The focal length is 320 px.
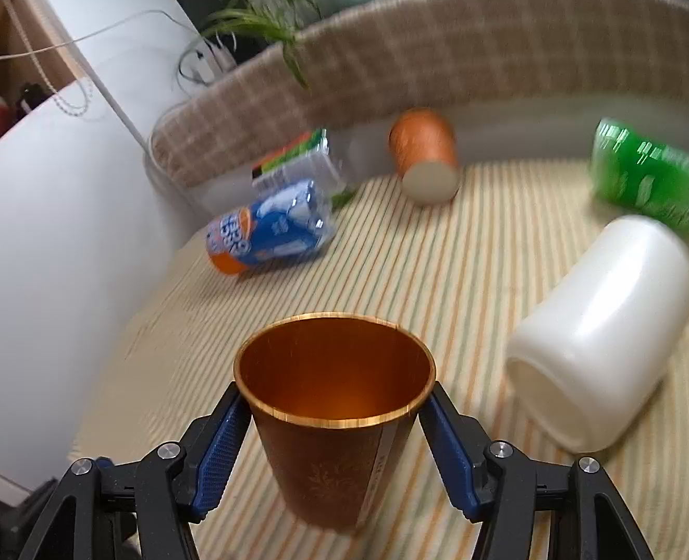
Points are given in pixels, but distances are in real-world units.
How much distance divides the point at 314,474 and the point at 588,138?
39.2 cm

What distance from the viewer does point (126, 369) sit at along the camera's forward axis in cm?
32.2

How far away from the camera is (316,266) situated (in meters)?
0.30

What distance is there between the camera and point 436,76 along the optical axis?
0.28m

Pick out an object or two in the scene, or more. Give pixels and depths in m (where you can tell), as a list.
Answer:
- striped-cloth worktop (446,280): 0.223 m
- green can (654,181)
- orange paper cup (334,416)
- white plastic jar (602,338): 0.086 m

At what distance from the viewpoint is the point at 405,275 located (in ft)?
0.80

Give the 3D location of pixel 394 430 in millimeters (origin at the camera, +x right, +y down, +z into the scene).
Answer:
(15, 44, 87)

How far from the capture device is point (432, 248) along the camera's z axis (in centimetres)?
25.0

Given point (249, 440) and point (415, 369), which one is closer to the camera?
point (415, 369)

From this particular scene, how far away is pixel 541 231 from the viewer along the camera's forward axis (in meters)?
0.21

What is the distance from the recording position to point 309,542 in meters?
0.13

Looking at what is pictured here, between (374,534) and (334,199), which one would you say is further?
(334,199)

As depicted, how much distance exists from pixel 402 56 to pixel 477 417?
1.084 feet

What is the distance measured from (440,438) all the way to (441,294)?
5.52 inches

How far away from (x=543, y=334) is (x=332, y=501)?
0.335 ft

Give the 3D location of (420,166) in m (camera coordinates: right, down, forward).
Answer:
(0.064, -0.096, 0.253)

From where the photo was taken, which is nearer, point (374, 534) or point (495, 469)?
point (495, 469)

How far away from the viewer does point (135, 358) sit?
0.33m
